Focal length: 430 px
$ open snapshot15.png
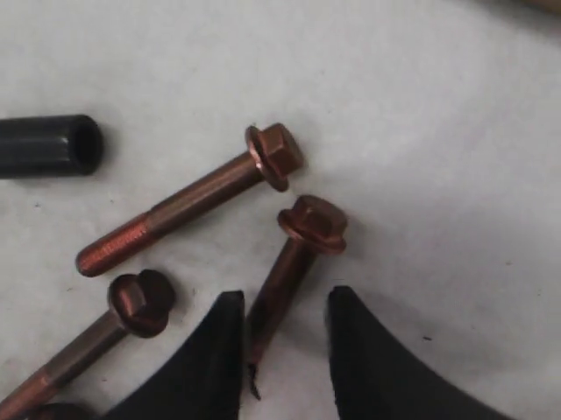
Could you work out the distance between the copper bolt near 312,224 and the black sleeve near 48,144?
~7.1 cm.

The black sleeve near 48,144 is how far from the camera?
~11.0 cm.

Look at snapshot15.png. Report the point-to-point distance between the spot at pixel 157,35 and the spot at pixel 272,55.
~3.1 cm.

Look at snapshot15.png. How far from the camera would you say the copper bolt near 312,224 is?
~11.3 cm.

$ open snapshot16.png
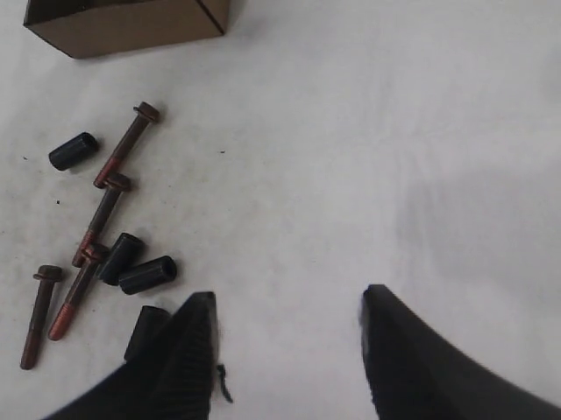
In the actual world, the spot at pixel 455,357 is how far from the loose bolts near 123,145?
~30.1 cm.

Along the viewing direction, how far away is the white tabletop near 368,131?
~27.6 cm.

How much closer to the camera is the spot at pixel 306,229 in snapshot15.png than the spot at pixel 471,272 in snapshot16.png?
12.5 cm.

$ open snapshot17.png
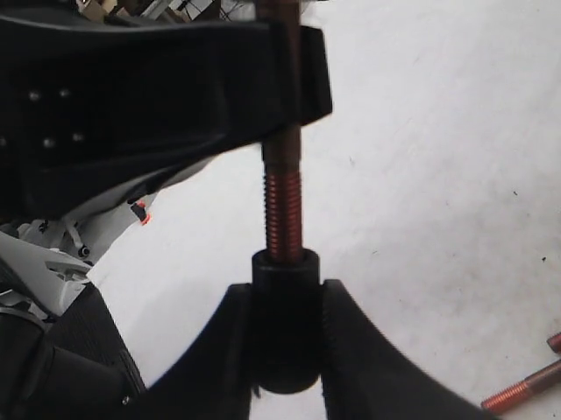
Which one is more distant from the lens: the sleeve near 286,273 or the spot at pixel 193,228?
The spot at pixel 193,228.

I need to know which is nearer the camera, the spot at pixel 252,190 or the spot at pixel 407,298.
The spot at pixel 407,298.

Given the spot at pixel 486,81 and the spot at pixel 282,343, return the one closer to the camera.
The spot at pixel 282,343.

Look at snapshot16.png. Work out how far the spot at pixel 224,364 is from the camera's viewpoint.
~27.1 cm.

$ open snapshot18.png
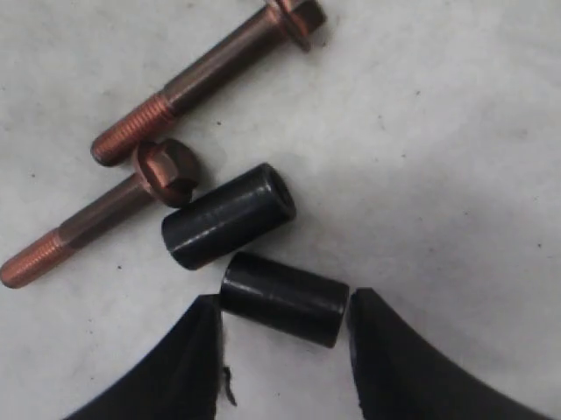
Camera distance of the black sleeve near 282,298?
~11.8 cm.

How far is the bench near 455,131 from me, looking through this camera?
~11.7 cm.

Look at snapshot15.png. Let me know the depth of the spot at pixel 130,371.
~13.4 cm.

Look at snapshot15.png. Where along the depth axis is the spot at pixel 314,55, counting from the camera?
~11.4 cm.

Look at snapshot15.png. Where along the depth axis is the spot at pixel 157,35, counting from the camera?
~11.7 cm.

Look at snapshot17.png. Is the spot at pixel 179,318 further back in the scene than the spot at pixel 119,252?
No.

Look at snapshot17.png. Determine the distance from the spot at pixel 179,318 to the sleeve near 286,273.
~43.3 cm.

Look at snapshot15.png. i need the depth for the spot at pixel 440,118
~11.4 cm.

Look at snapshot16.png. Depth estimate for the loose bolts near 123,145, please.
~32.8 cm.

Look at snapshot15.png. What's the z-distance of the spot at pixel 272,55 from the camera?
~11.5 cm.

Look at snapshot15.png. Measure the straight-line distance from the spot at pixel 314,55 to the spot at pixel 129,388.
~11.5 cm.

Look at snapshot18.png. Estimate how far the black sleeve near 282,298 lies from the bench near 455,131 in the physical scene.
~6.5 cm.

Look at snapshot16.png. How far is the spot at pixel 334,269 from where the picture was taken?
~26.3 cm.

